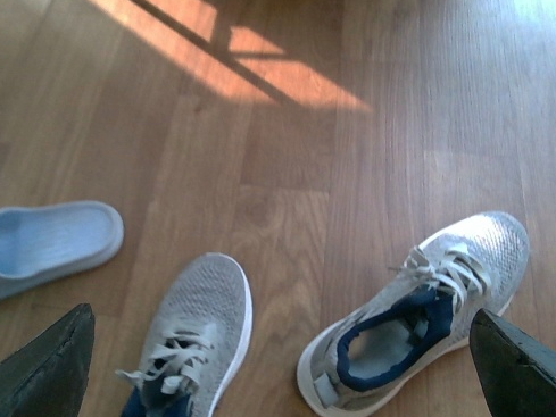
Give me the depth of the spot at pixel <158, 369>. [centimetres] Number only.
39
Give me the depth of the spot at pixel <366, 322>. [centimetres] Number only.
39
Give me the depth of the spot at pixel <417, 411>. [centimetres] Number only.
45
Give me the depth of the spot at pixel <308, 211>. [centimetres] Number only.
54
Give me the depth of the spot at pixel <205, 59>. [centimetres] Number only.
65
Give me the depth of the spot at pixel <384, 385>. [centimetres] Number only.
37
